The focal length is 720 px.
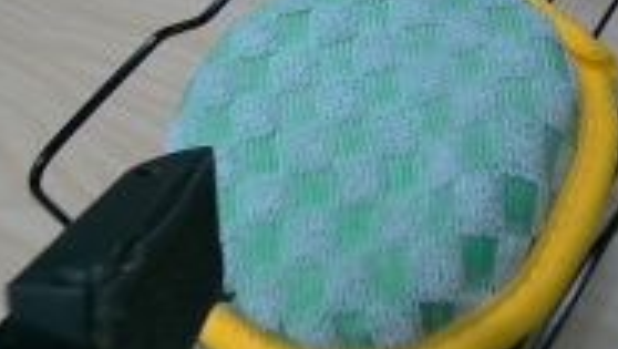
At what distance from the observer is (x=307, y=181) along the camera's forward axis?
168 millimetres

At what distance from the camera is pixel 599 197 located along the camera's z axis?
0.16 meters

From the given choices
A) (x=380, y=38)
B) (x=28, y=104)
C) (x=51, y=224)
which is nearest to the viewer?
(x=380, y=38)

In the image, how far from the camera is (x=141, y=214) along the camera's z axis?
0.261ft

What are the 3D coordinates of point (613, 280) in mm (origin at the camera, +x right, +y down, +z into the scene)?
(86, 30, 196)

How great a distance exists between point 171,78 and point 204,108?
10.7cm

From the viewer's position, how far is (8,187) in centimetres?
29.3

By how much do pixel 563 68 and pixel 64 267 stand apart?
0.424 feet

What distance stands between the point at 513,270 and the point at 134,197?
3.69 inches

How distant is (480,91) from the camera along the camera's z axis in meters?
0.16

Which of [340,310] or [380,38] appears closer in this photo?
[340,310]

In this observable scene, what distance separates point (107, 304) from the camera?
0.07m

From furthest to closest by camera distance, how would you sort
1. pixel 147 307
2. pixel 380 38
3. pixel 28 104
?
1. pixel 28 104
2. pixel 380 38
3. pixel 147 307

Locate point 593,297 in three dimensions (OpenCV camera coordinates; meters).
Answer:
(0.080, 0.035, 0.196)

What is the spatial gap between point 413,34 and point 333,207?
0.05 m

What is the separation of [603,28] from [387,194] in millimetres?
126

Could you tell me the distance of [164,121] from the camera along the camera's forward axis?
0.28 meters

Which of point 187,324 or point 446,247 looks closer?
point 187,324

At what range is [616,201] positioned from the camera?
207mm

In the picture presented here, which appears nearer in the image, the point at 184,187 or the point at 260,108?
the point at 184,187

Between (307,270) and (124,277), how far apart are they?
0.09m

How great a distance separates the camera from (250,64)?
19.0 centimetres

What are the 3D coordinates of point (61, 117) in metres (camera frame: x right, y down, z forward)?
(-0.097, -0.023, 0.301)
